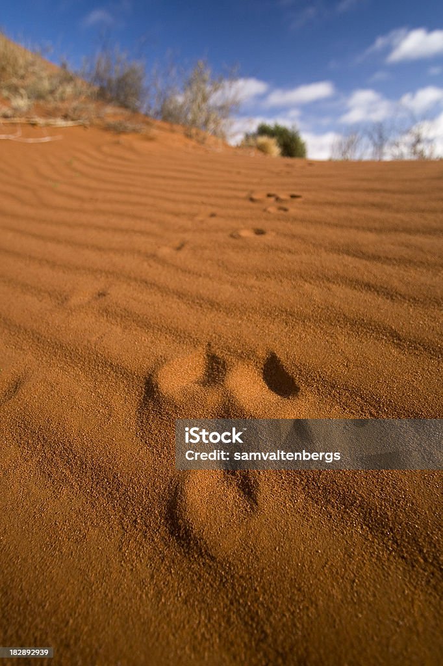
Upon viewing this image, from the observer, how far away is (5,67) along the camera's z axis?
516 cm

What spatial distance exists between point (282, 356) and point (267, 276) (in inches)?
19.8

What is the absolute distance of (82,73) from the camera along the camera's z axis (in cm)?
588

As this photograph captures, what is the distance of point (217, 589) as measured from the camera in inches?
24.7

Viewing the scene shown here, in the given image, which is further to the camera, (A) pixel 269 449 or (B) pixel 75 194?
(B) pixel 75 194

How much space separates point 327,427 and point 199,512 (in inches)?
14.7

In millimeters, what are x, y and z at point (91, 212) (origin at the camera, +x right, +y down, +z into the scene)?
(-874, -813, 2332)

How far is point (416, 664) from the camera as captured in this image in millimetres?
522

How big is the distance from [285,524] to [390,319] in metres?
0.78

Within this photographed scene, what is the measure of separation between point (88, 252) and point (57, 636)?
164cm

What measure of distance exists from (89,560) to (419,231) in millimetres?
1792

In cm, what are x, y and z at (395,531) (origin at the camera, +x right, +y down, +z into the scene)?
(34, 39, 67)

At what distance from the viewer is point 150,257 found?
5.74ft

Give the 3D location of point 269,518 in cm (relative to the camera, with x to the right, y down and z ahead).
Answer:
(10, 39, 72)

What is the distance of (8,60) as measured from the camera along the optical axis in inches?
203

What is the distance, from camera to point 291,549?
0.67 m

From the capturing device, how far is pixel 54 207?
8.00 feet

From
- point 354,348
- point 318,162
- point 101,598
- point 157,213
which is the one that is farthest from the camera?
point 318,162

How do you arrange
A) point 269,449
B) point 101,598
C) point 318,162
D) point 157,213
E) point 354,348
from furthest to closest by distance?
point 318,162
point 157,213
point 354,348
point 269,449
point 101,598

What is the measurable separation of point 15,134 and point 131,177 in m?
1.99

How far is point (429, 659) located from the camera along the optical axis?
0.53 m

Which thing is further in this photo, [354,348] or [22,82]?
[22,82]

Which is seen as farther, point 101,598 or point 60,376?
point 60,376
